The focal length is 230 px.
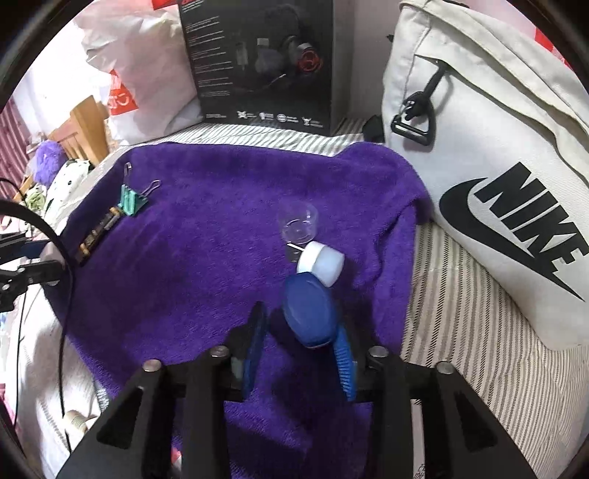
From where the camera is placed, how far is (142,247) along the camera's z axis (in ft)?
0.547

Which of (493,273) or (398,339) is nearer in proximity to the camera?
(398,339)

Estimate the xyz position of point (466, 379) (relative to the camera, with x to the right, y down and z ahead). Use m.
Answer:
(0.112, 0.086, 0.102)

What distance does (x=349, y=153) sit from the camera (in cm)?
17.2

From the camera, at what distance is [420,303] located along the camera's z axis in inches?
5.38

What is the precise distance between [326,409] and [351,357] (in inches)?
2.05

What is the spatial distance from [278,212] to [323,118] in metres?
0.147

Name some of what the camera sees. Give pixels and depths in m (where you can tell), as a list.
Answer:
- clear plastic cap (300, 223)
- small white USB light (320, 262): 0.127 m
- blue-capped bottle (308, 313): 0.103 m
- grey Nike bag (497, 177)

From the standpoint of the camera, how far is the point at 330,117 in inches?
9.17

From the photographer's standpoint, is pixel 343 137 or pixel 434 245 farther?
pixel 343 137

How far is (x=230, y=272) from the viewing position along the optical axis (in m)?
0.150

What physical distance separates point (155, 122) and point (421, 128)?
36.3 centimetres

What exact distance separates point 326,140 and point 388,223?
16.4 centimetres

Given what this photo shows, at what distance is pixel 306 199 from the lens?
0.178 metres

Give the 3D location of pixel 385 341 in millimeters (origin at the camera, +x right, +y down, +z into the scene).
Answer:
(40, 42, 95)

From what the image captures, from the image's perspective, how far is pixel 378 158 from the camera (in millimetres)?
156

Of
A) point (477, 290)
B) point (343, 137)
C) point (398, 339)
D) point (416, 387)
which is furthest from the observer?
point (343, 137)

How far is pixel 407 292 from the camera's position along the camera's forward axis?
0.344 ft
